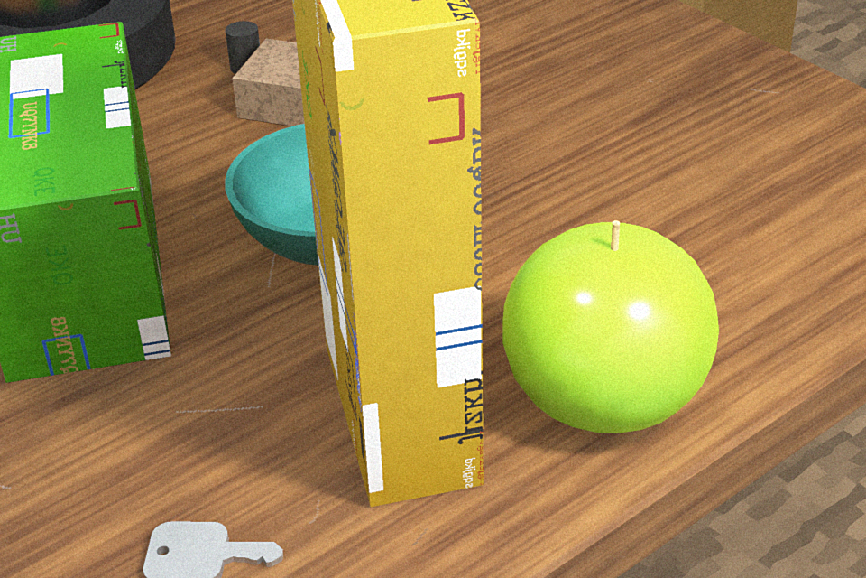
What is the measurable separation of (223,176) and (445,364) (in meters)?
0.22

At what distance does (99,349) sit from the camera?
0.52 metres

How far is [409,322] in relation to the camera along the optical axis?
1.375ft

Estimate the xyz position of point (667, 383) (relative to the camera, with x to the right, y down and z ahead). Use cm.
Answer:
(7.5, 3.0, 45.2)

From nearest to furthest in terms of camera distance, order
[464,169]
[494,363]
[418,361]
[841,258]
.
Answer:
[464,169]
[418,361]
[494,363]
[841,258]

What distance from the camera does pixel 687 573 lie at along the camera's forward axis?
1.34 metres

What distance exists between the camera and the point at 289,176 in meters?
0.59

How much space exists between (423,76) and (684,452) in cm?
17.9

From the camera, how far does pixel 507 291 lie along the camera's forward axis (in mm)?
551

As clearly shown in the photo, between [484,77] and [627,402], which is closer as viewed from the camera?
[627,402]

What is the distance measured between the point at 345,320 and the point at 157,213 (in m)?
0.19

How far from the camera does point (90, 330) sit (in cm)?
51.0

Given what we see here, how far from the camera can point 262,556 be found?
445 millimetres

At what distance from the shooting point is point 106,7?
0.67 metres

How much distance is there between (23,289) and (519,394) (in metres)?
0.18

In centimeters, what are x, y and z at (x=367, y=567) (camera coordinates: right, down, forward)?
(-2.0, 8.7, 44.4)
